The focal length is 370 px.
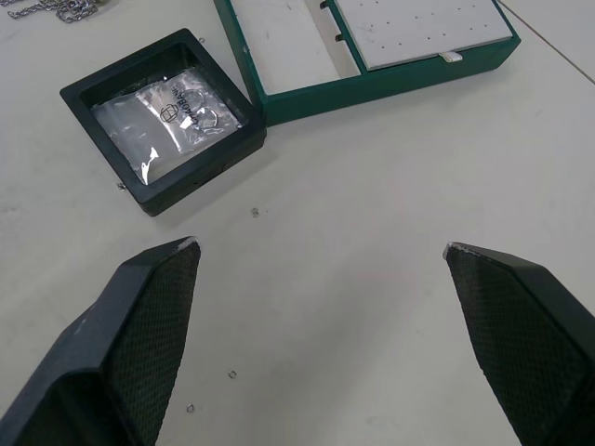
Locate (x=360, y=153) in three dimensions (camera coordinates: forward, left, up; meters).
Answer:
(0.197, -0.034, 0.037)

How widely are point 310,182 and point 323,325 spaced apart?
0.234ft

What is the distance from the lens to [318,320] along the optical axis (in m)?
0.164

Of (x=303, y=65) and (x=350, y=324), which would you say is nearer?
(x=350, y=324)

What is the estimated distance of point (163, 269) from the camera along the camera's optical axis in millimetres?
75

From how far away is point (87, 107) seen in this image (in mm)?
167

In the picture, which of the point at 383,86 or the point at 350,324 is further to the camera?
the point at 383,86

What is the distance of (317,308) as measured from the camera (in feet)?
0.546

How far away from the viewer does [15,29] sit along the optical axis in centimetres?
19.1

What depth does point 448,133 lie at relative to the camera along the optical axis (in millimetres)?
208

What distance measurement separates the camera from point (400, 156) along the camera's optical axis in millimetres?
200

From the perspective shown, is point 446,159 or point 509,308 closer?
point 509,308

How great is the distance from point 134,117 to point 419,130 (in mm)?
151

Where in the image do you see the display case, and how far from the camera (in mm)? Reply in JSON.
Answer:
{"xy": [163, 132], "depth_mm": 175}

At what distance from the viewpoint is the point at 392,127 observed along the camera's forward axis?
0.671ft

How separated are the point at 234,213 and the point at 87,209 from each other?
68mm

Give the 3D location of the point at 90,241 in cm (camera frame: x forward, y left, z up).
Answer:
(16.6, 9.5, -0.8)
